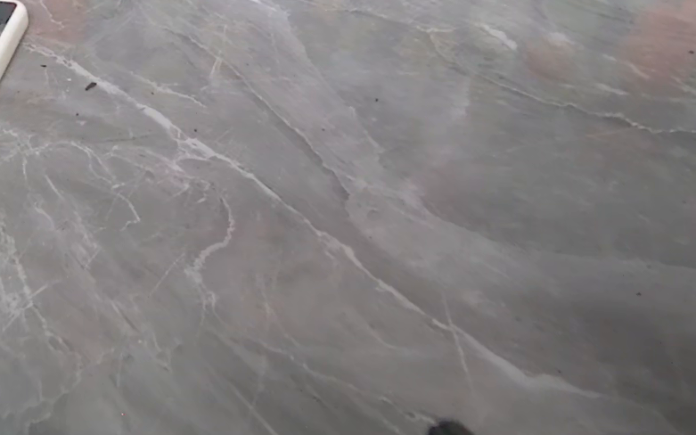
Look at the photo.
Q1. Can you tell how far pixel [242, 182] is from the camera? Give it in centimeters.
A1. 26.2 centimeters.

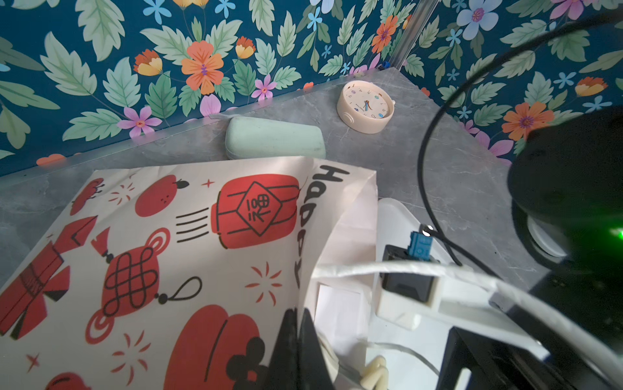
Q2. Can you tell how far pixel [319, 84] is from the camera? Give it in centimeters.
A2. 56.3 centimeters.

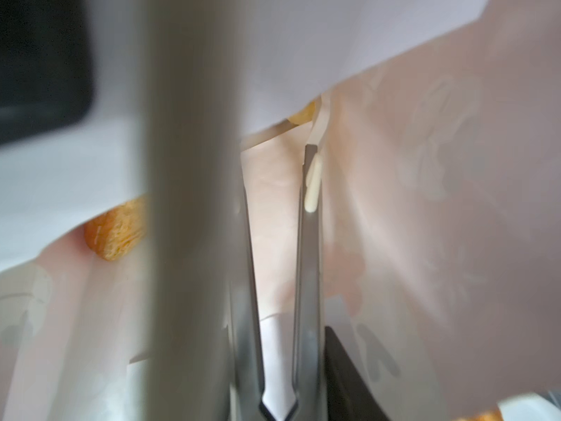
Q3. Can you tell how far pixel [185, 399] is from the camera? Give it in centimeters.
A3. 15.9 centimeters.

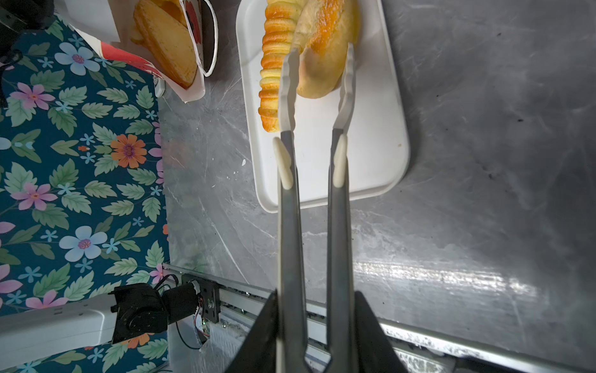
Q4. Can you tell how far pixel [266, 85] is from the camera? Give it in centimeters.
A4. 25.9 centimeters.

